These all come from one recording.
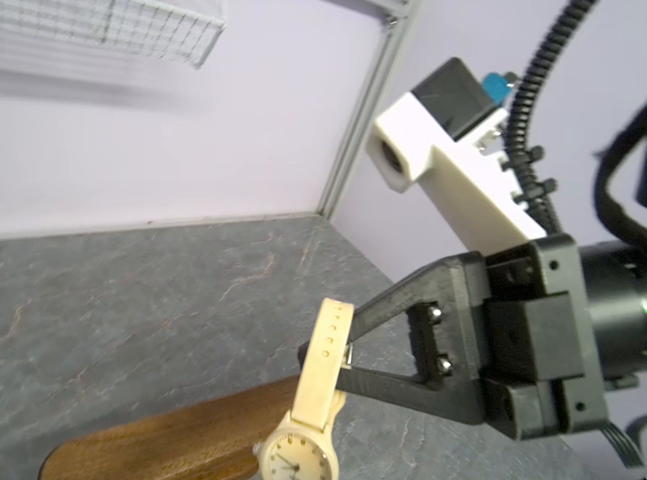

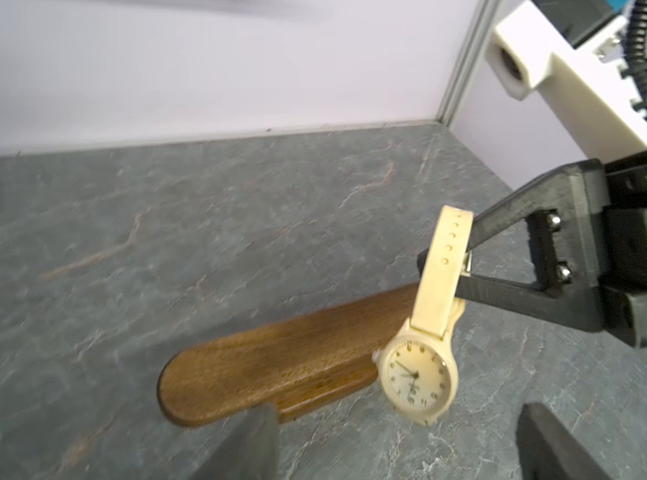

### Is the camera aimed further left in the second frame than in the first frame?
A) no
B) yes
B

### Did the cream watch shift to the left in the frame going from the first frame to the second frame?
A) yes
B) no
B

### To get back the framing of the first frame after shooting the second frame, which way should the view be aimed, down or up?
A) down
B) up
B

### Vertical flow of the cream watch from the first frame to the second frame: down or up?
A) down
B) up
B

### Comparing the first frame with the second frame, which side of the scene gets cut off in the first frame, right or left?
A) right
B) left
B

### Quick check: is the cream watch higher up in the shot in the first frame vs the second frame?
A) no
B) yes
A

